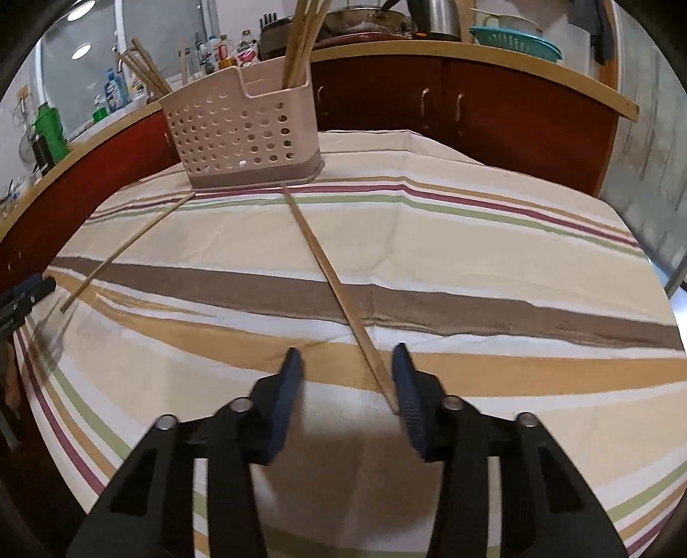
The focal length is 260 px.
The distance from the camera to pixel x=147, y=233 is 25 centimetres.
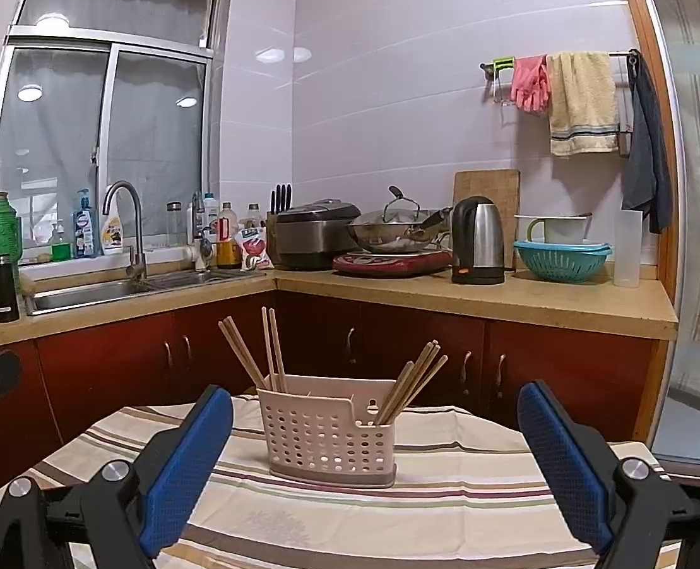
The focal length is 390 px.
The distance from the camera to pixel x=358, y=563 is 35 centimetres.
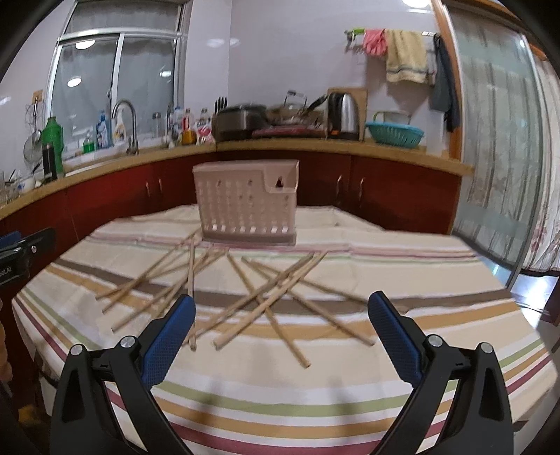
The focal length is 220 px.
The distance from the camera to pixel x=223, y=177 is 34 centimetres.
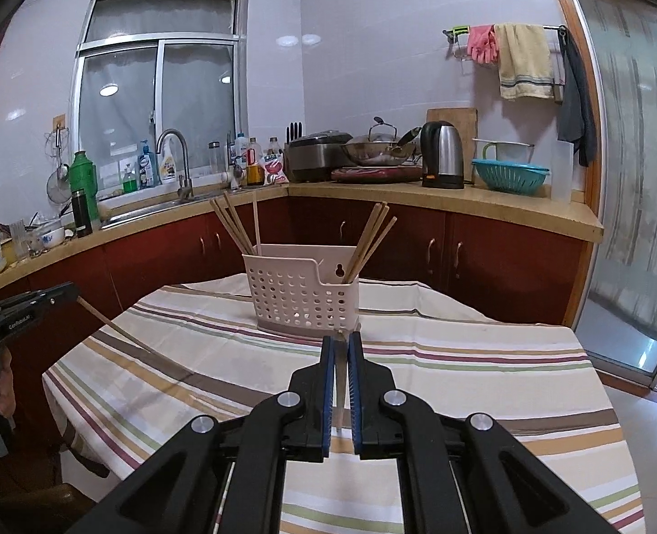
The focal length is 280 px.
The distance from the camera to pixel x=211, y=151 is 148 centimetres.
